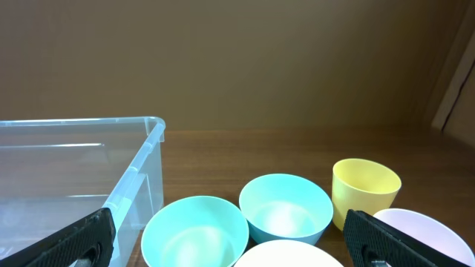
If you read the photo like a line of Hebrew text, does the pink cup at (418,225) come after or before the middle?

before

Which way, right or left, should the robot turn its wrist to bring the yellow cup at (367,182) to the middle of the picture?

right

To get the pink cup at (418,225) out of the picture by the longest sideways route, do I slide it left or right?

left

